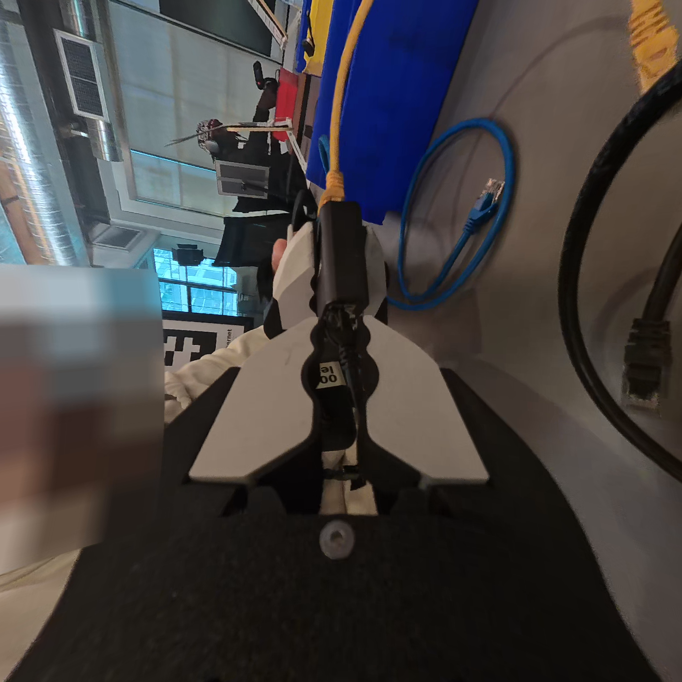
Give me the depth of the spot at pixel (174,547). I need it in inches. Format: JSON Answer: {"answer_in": 1.9}
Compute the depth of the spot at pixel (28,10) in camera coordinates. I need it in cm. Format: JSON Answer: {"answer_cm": 266.0}
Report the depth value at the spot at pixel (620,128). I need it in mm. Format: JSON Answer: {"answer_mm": 74}
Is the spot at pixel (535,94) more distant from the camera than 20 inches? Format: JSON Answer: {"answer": false}
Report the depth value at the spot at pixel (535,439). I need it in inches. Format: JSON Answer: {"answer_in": 6.7}
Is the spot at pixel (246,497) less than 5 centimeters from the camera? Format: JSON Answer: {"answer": false}
